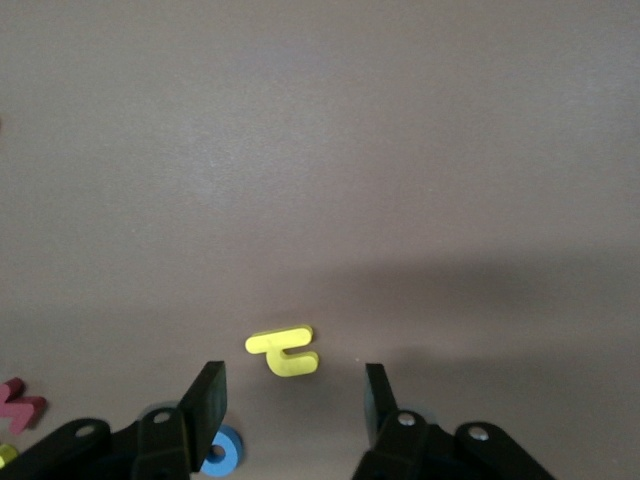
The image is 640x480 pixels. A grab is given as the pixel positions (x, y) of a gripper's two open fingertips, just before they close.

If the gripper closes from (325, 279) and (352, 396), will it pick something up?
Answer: No

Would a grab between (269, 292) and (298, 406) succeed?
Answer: Yes

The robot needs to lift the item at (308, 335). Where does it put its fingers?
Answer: [[274, 306], [293, 392]]

